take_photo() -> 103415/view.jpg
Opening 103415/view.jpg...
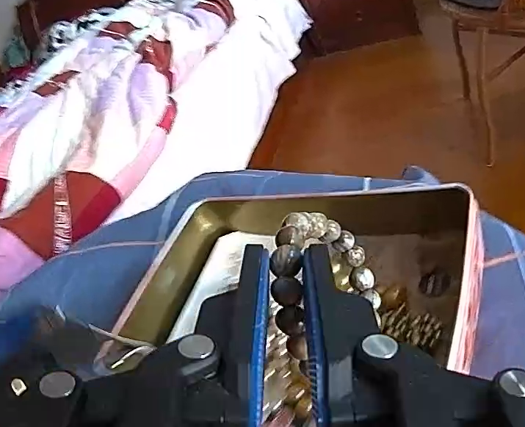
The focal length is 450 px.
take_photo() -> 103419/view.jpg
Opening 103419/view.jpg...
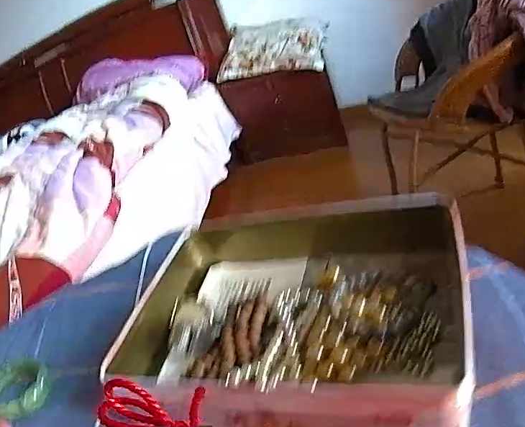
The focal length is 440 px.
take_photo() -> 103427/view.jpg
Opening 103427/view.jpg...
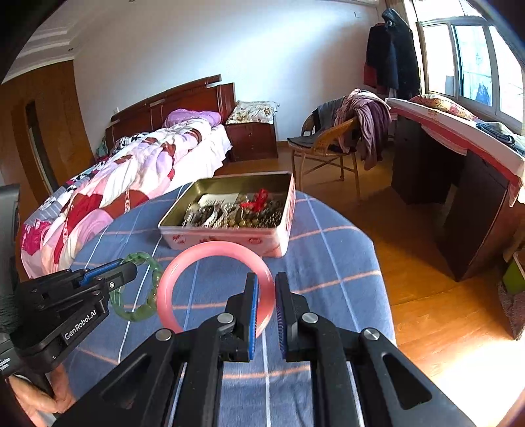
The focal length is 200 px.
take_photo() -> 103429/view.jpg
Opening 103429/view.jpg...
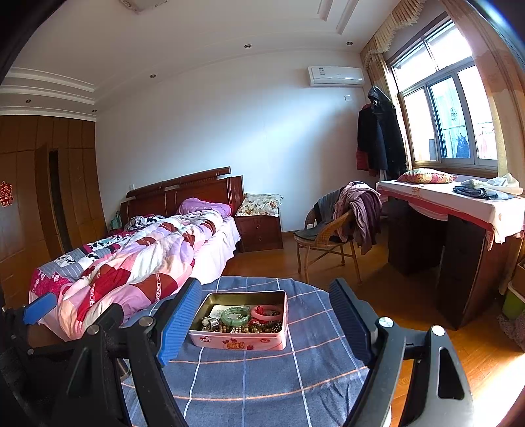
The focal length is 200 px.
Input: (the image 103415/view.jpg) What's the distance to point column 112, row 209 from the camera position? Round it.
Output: From the look of it, point column 112, row 209 is 80 cm from the camera.
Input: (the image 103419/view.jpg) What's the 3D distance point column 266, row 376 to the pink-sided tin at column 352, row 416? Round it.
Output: A string stretched from point column 266, row 376 to the pink-sided tin at column 352, row 416 would measure 7 cm.
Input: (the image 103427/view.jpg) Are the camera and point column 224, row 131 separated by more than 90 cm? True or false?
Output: True.
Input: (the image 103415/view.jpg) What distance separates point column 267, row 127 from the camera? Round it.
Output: Along the camera's viewing axis, point column 267, row 127 is 180 cm out.
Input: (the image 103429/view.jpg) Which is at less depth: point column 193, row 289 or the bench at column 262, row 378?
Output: Between point column 193, row 289 and the bench at column 262, row 378, the lens is nearest to point column 193, row 289.
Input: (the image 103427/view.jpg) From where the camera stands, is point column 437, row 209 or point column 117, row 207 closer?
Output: Between point column 437, row 209 and point column 117, row 207, the lens is nearest to point column 117, row 207.
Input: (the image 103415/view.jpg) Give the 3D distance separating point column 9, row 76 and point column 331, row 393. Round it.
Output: Point column 9, row 76 and point column 331, row 393 sit about 331 cm from each other.
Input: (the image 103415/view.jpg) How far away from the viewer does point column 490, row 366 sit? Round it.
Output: The camera's distance to point column 490, row 366 comes out to 20 cm.
